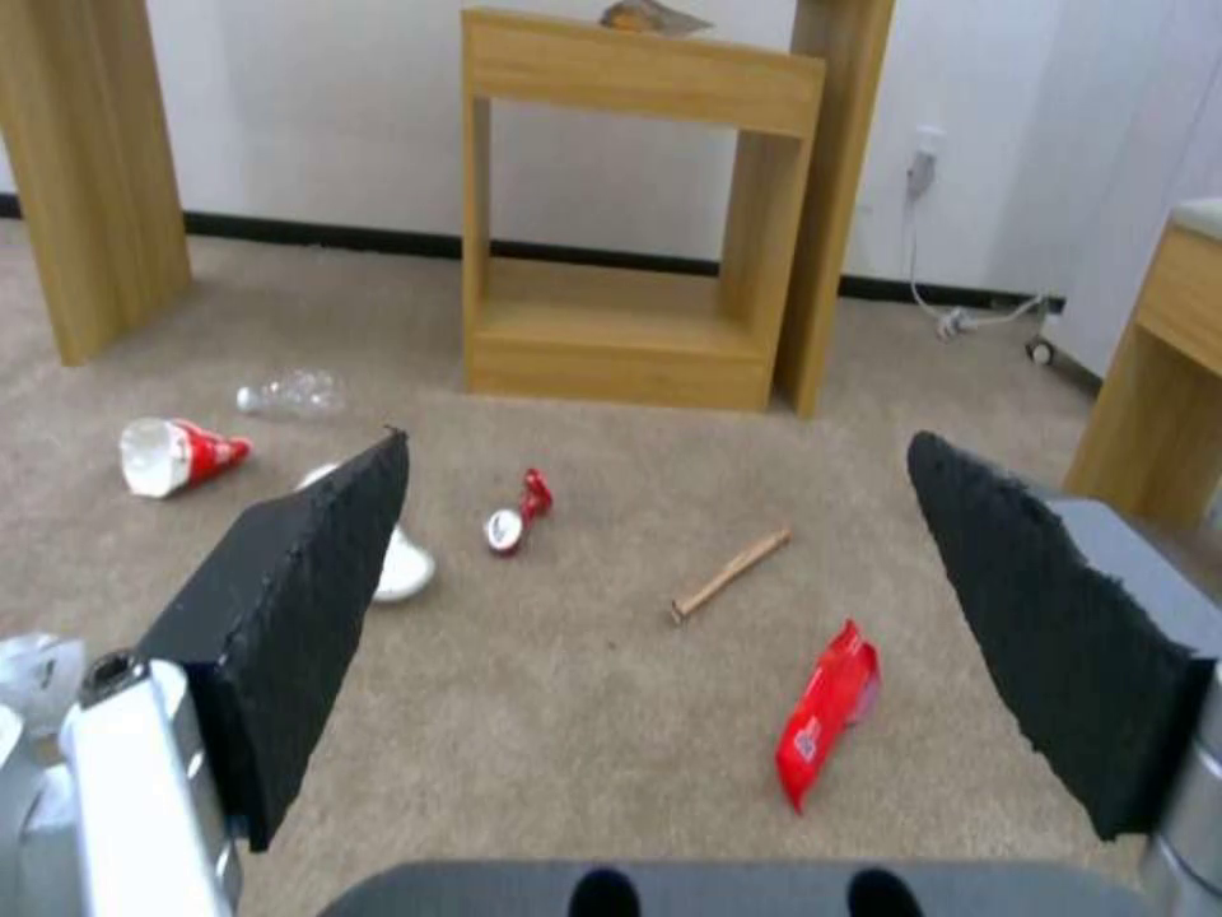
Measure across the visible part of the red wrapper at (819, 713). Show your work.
Physical size ≈ 5.7 cm
Edge pixels: (798, 703), (847, 728)
Size in the image = √((847 - 798)² + (728 - 703)²) = 55 px
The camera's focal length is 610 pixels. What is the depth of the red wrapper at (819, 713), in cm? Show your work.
Depth = focal length · physical size / size in the image = 610 · 5.7 / 55 = 63.2 cm
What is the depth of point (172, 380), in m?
1.059
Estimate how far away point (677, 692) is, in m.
0.692
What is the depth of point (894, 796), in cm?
62.5
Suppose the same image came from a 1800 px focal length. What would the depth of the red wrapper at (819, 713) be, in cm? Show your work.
Depth = focal length · physical size / size in the image = 1800 · 5.7 / 55 = 186.5 cm
